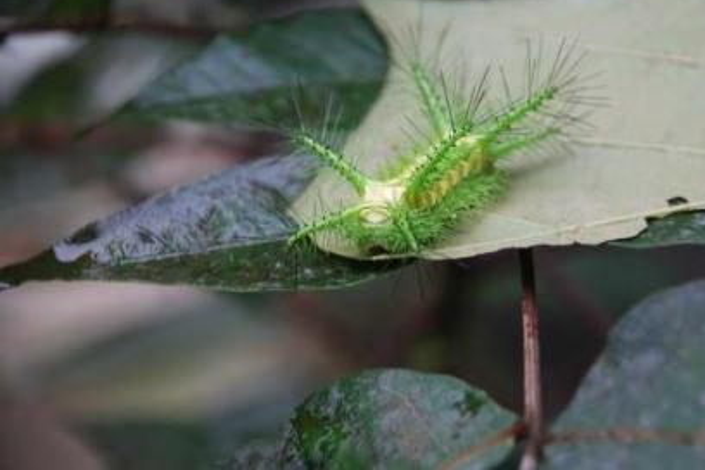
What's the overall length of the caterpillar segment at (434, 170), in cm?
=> It comes to about 3.5cm.
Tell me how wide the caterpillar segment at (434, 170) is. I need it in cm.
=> It measures about 1.8cm.
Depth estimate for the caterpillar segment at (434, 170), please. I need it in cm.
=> I'd say 17.4cm.
